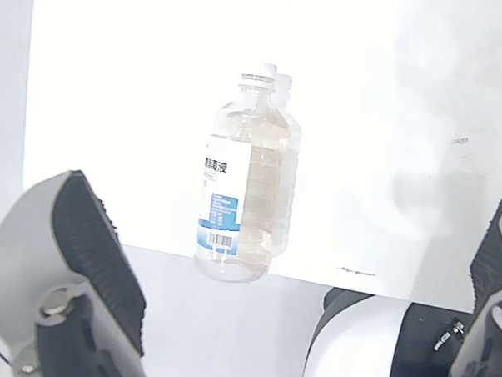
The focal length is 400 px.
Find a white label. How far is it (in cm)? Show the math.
Position in the image: (225, 157)
Edge pixels: (214, 250), (230, 140)
Apparent size = √((230 - 214)² + (250 - 140)²) = 111 px
Actual size ≈ 8.9 cm
Depth = focal length × actual size / apparent size = 400 × 8.9 / 111 = 32.1 cm
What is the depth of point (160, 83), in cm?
38.1
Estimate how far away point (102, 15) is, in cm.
38.4
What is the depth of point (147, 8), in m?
0.38
